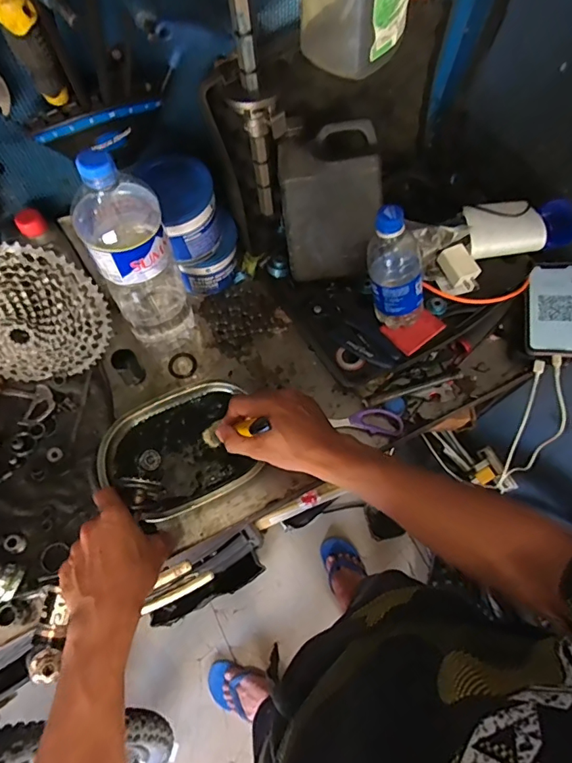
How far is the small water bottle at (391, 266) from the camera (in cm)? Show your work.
Endpoints: (384, 204), (402, 327)
Real size ≈ 15.2 cm
Size in the image = √((402 − 384)² + (327 − 204)²) = 124 px
Focal length ≈ 470 px
Distance = focal length × real size ÷ size in the image = 470 × 15.2 ÷ 124 = 57.6 cm
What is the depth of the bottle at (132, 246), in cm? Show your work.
Endpoints: (92, 149), (153, 342)
Real size ≈ 24.2 cm
Size in the image = √((153 − 92)² + (342 − 149)²) = 202 px
Distance = focal length × real size ÷ size in the image = 470 × 24.2 ÷ 202 = 56.3 cm
